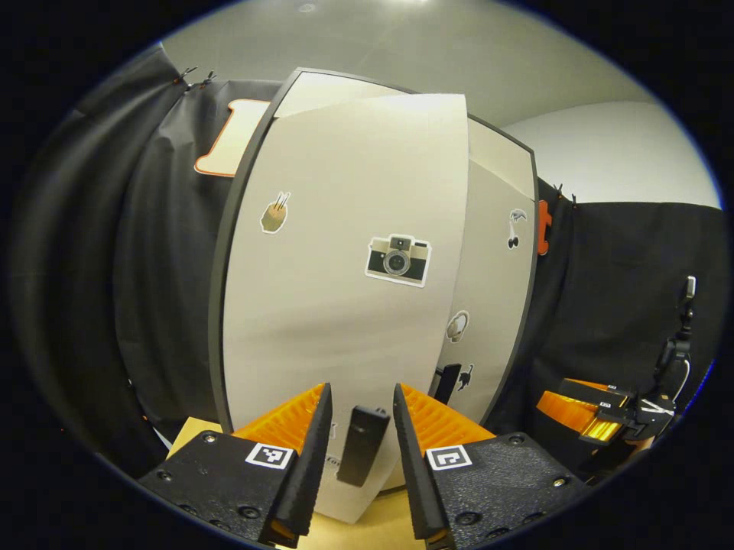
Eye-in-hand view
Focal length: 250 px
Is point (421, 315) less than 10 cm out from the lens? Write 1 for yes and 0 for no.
0
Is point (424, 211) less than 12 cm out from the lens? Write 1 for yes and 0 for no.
0
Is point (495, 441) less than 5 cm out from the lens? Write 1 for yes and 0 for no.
0
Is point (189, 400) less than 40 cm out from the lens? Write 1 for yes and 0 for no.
0
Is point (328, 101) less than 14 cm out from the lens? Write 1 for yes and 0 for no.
0
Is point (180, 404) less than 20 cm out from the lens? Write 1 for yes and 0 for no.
0
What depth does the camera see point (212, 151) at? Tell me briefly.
The distance between the lens and point (212, 151) is 52.0 cm.
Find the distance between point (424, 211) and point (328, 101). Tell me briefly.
Straight-line distance, point (424, 211) to point (328, 101): 29.8 cm.
